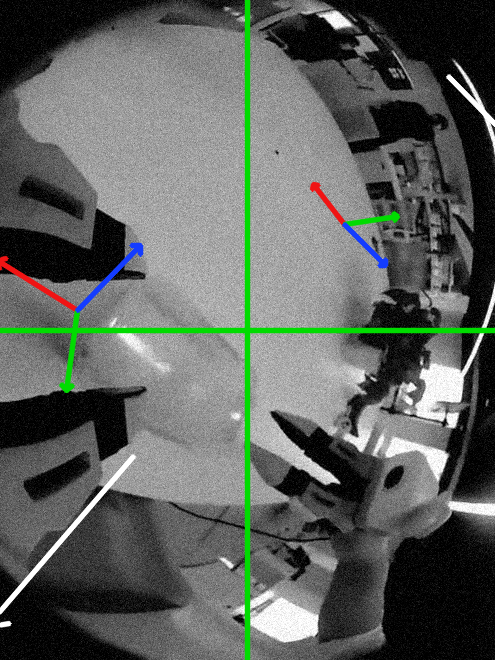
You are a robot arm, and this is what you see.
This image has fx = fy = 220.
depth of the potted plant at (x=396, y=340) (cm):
48.3
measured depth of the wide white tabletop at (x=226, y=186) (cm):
25.4
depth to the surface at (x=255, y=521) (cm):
192.8
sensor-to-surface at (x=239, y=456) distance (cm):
35.3
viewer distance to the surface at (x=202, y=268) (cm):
25.5
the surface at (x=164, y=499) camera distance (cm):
25.0
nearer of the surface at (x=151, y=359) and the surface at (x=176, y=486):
surface at (x=151, y=359)
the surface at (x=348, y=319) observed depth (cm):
59.7
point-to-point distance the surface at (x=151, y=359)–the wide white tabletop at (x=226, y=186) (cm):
25.0
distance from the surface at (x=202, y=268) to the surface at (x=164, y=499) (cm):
34.3
